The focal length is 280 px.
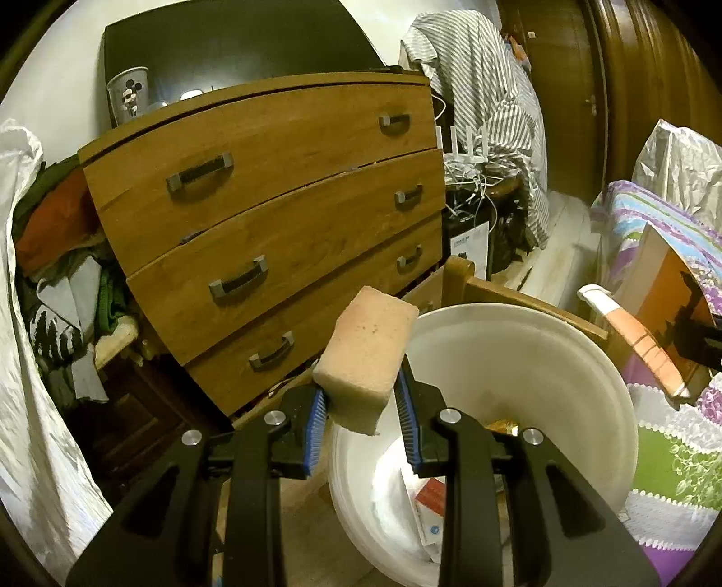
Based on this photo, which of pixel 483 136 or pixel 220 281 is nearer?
pixel 220 281

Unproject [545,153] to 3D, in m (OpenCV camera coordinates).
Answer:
(1.253, -1.001, 1.398)

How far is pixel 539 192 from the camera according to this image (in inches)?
44.14

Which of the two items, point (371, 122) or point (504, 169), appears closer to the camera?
point (371, 122)

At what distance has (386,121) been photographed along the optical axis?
0.514 m

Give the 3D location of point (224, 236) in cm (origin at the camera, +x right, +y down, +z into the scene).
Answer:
(-21.7, -9.8, 38.6)

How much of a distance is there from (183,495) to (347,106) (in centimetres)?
58.5

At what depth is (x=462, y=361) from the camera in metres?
0.279

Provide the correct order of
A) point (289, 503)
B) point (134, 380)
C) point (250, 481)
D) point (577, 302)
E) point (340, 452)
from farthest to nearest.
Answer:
point (577, 302)
point (289, 503)
point (134, 380)
point (340, 452)
point (250, 481)

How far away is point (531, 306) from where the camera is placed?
10.36 inches

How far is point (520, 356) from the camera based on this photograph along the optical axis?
0.817 ft

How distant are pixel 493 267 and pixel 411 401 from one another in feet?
3.833

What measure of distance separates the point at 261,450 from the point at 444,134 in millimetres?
1383

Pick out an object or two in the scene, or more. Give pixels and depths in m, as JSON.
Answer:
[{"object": "wooden dresser", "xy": [271, 217], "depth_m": 0.433}, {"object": "white bucket", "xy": [542, 343], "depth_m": 0.230}, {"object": "pink sponge", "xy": [368, 350], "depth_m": 0.099}]

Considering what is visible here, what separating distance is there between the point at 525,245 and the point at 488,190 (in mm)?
544

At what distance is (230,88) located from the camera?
0.970 ft

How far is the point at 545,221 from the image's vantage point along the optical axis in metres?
1.238

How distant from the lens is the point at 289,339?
0.555 metres
